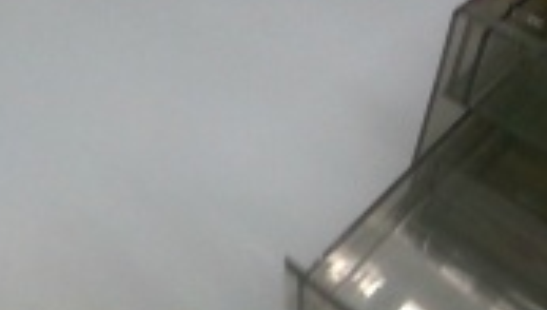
<question>How far off is point (317, 71) from point (374, 169)? Give it in cm.</question>
<answer>6.3 centimetres</answer>
<question>Between the drawer at pixel (466, 305) and point (131, 270), what's the distance? Give it in cm.</question>
<answer>12.0 centimetres</answer>
<question>need distance point (83, 169) to point (203, 276)
Give it in cm.</question>
<answer>7.3 centimetres</answer>
<question>depth check: point (83, 169) vs point (466, 169), which is farther</question>
<answer>point (83, 169)</answer>
